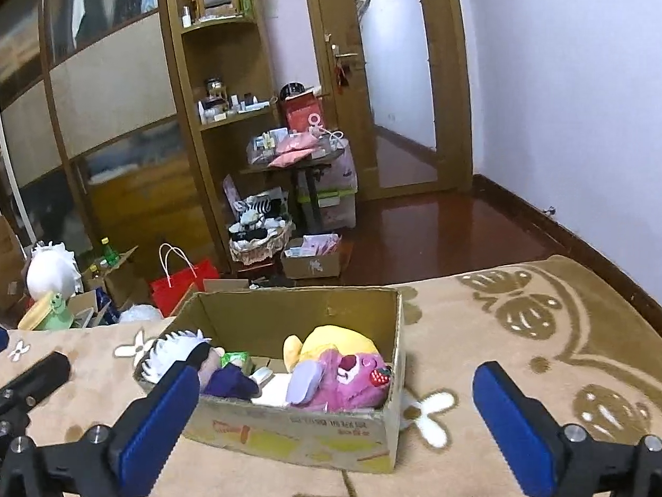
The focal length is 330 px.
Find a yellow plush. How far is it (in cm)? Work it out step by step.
Location: (327, 338)
Edges: (283, 353), (364, 336)
Size in pixels = sqrt((364 - 283)**2 + (353 - 336)**2) = 83 px
Real size ~ 8.3 cm
Depth = focal length * real size / size in pixels = 330 * 8.3 / 83 = 33.0 cm
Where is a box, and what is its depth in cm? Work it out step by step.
Location: (315, 266)
Edges: (281, 259), (340, 257)
Size in pixels = sqrt((340 - 281)**2 + (259 - 257)**2) = 59 px
Real size ~ 23.9 cm
Depth = focal length * real size / size in pixels = 330 * 23.9 / 59 = 133.7 cm
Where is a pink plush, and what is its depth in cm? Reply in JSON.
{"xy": [356, 381], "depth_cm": 26.7}
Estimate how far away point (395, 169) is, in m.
2.02
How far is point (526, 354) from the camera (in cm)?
33.0
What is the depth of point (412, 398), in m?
0.33
